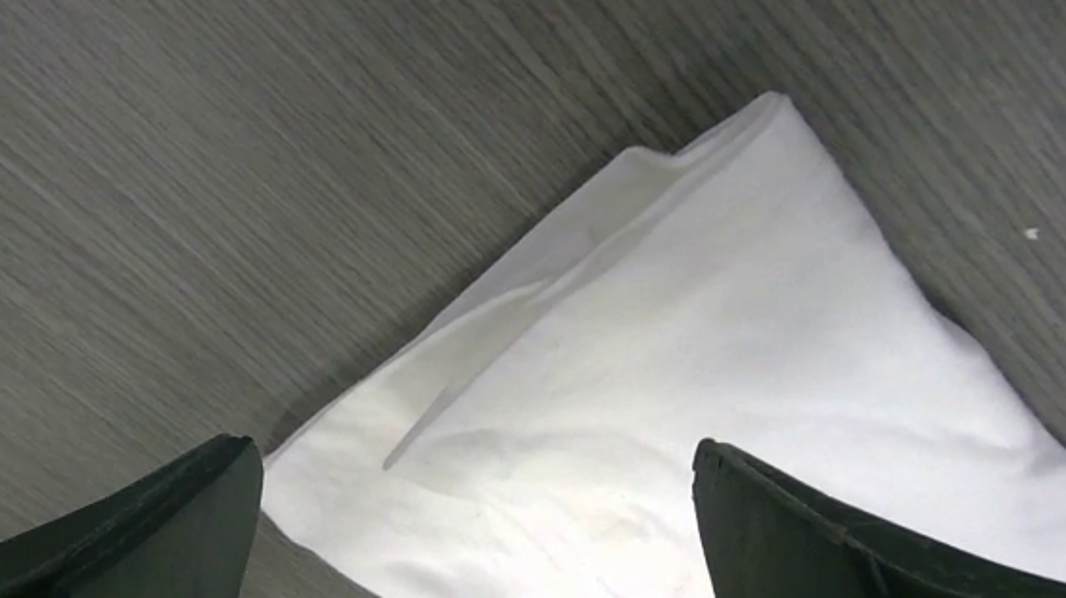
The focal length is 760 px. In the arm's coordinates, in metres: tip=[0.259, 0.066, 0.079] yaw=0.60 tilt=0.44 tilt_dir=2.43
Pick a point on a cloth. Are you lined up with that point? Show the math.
Cloth: pixel (714, 292)
Going straight down, the gripper lands at: (506, 328)
Error right in the picture ≈ 0.055 m
Error up in the picture ≈ 0.012 m
Picture right, in the arm's axes = (cos(yaw), sin(yaw)) = (cos(0.60), sin(0.60)) = (0.825, 0.565)
Picture up, in the arm's axes = (-sin(yaw), cos(yaw)) = (-0.565, 0.825)
Move = error right × picture right + error up × picture up = 0.055 × (0.825, 0.565) + 0.012 × (-0.565, 0.825) = (0.039, 0.041) m
New position = tip + move = (0.259, 0.066) + (0.039, 0.041) = (0.298, 0.107) m
Length of the move = √(0.039² + 0.041²) = 0.057 m
Lined up (within 0.02 m)? 0.057 ≥ 0.02, so no
